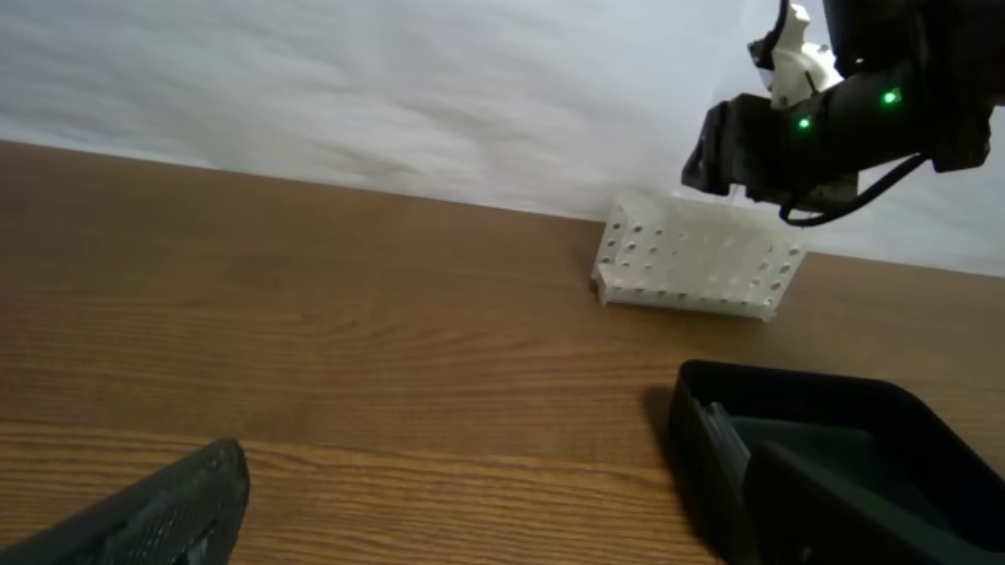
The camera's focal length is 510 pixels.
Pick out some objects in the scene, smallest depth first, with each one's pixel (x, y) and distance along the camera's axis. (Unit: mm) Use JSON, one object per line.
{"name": "black plastic bin", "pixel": [781, 466], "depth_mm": 86}
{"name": "white perforated rack", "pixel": [663, 251], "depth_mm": 459}

